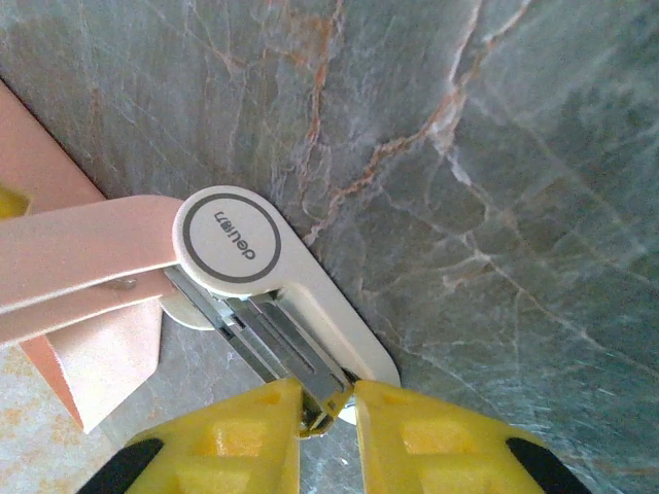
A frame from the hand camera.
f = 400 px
[INFO] the spot at (x=252, y=108) camera range: 8.5 cm
[INFO] the spot at (x=192, y=66) distance from viewpoint: 9.1 cm
[INFO] the spot at (x=183, y=232) distance to camera: 7.6 cm
